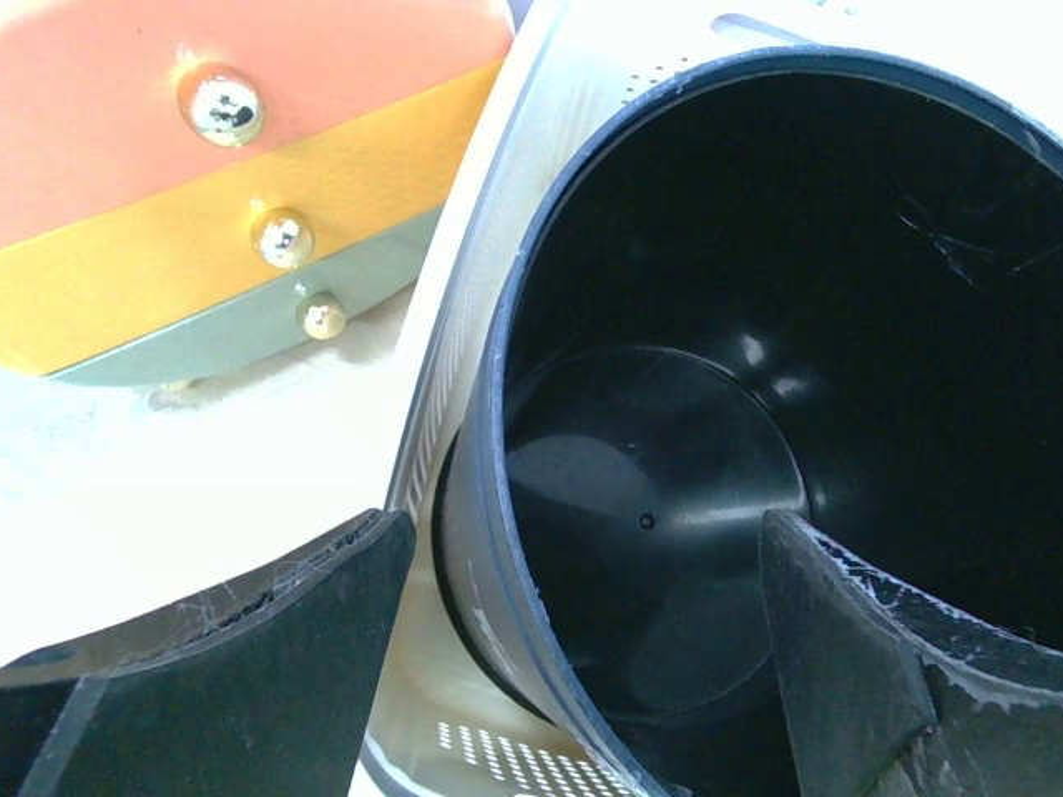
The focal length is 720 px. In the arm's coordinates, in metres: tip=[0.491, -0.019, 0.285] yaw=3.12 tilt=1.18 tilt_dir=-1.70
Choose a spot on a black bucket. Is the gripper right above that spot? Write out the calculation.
Black bucket: at (934, 367)
Where the gripper would land: (480, 597)
Offset right in the image ~ 0.167 m
Offset up in the image ~ 0.085 m
Image right, in the arm's axes = (cos(yaw), sin(yaw)) = (cos(3.12), sin(3.12)) = (-1.000, 0.022)
Image up, in the arm's axes = (-sin(yaw), cos(yaw)) = (-0.022, -1.000)
Move = offset right * image right + offset up * image up = 0.167 * (-1.000, 0.022) + 0.085 * (-0.022, -1.000) = (-0.169, -0.081) m
Goal = tip + move = (0.491, -0.019) + (-0.169, -0.081) = (0.322, -0.100) m
Length of the move = sqrt((-0.169)**2 + (-0.081)**2) = 0.187 m
Lined up (within 0.02 m)? 0.187 >= 0.02, so no
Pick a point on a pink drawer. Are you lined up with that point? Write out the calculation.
Pink drawer: at (155, 150)
Where the gripper would land: (480, 597)
Offset right in the image ~ -0.122 m
Offset up in the image ~ 0.119 m
Image right, in the arm's axes = (cos(yaw), sin(yaw)) = (cos(3.12), sin(3.12)) = (-1.000, 0.022)
Image up, in the arm's axes = (-sin(yaw), cos(yaw)) = (-0.022, -1.000)
Move = offset right * image right + offset up * image up = -0.122 * (-1.000, 0.022) + 0.119 * (-0.022, -1.000) = (0.119, -0.122) m
Goal = tip + move = (0.491, -0.019) + (0.119, -0.122) = (0.610, -0.141) m
Length of the move = sqrt(0.119**2 + (-0.122)**2) = 0.170 m
Lined up (within 0.02 m)? 0.170 >= 0.02, so no
